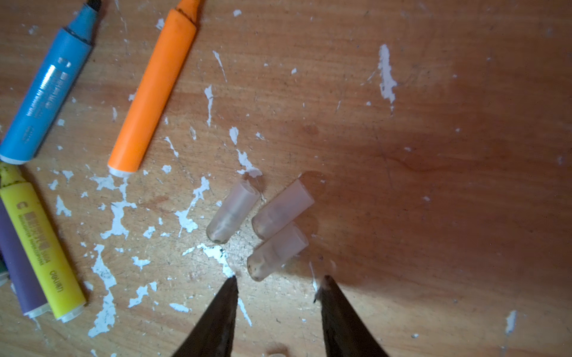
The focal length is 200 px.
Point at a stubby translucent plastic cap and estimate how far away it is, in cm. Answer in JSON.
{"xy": [295, 200], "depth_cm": 11.1}
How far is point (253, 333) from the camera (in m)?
0.131
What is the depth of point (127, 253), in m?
0.143
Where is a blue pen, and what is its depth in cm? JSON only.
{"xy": [66, 57], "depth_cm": 12.8}
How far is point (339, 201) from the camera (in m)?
0.116
